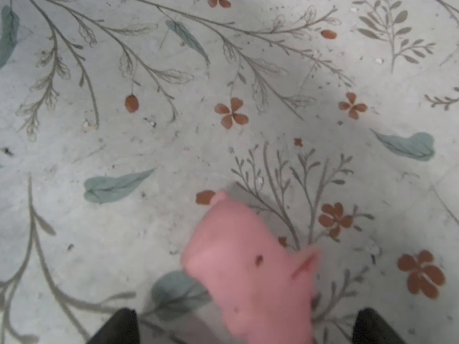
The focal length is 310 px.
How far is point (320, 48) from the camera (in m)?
0.152
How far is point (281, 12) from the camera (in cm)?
15.8
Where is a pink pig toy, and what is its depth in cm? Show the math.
Location: (259, 280)
Edges: (186, 248), (311, 320)
Span in the image = sqrt((311 - 186)^2 + (320 - 248)^2) = 144 px
Actual span ≈ 3.8 cm
Distance = focal length * actual span / span in the image = 310 * 3.8 / 144 = 8.2 cm
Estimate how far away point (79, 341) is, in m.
0.099
